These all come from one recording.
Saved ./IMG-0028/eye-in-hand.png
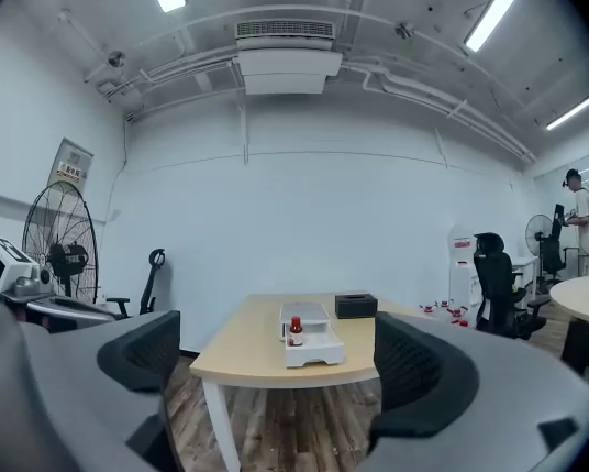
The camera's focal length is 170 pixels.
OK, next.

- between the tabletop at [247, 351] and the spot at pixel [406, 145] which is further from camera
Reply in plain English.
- The spot at pixel [406, 145], it's more distant.
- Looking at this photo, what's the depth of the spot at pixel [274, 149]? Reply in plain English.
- I'd estimate 1.58 meters.
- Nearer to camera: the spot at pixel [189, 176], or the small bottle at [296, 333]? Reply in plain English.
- Going with the small bottle at [296, 333].
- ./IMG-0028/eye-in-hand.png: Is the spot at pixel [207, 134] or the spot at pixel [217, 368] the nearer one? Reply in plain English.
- The spot at pixel [217, 368] is closest.
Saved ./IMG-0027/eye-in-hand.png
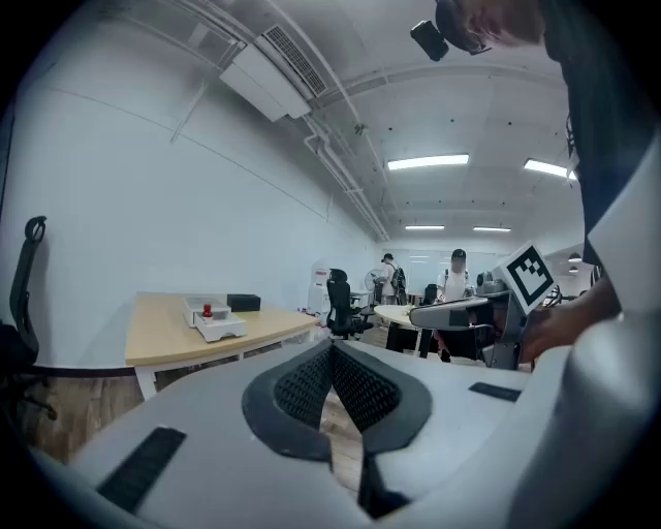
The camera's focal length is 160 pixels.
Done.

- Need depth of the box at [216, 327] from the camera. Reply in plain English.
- I'd estimate 0.47 meters.
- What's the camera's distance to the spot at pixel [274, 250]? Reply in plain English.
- Close to 1.92 meters.
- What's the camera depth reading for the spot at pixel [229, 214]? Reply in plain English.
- 1.38 meters, roughly.
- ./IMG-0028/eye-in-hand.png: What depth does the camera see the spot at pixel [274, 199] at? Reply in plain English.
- Around 1.52 meters.
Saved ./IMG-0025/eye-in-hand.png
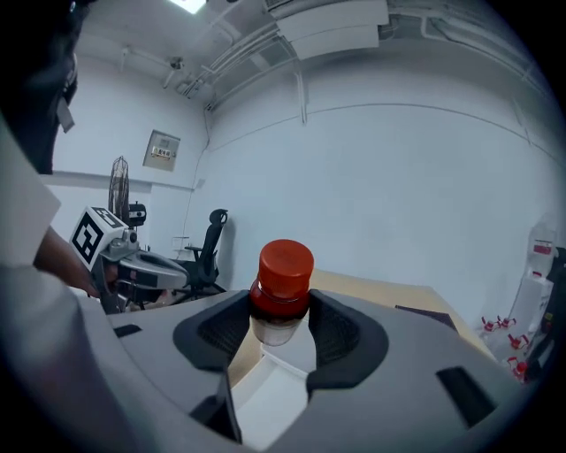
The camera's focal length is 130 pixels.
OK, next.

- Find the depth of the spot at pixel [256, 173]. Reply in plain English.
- 1.33 meters, roughly.
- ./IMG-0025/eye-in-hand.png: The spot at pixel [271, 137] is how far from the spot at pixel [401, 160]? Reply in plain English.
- Somewhere around 1.18 meters.
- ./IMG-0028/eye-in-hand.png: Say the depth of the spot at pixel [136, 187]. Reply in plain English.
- Maybe 1.43 meters.
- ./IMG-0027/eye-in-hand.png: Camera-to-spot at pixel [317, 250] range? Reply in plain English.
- I'd say 2.73 meters.
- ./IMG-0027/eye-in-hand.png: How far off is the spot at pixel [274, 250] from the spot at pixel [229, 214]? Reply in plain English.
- approx 0.70 meters
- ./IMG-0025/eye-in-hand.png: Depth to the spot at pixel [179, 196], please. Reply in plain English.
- 1.70 meters, roughly.
